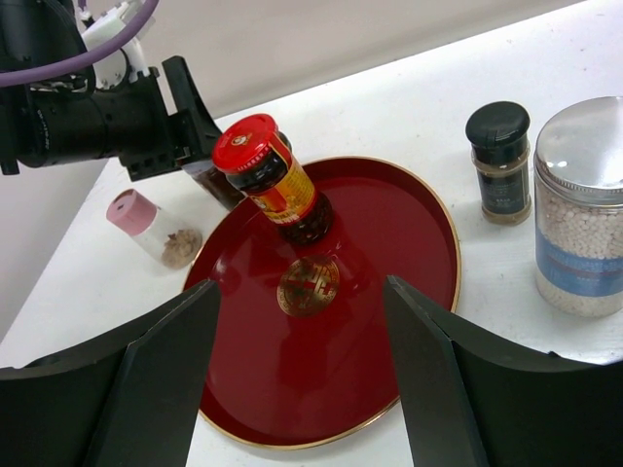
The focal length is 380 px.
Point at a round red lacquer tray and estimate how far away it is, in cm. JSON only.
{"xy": [295, 383], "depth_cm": 33.5}
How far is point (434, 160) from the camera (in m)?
0.408
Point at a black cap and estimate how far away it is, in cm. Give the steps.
Position in the image: (496, 128)
Edges: (497, 102), (497, 163)
Span in pixels = 163 - 102 = 61 px
Physical span ≈ 4.4 cm
Depth = focal length × physical span / span in pixels = 380 × 4.4 / 61 = 27.4 cm
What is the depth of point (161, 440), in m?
0.092
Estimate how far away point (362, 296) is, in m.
0.353
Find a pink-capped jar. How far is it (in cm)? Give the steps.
Position in the image: (171, 242)
Edges: (142, 247), (165, 211)
Span in pixels = √((165 - 142)² + (247 - 211)²) = 43 px
Physical span ≈ 5.2 cm
Depth = focal length × physical span / span in pixels = 380 × 5.2 / 43 = 46.0 cm
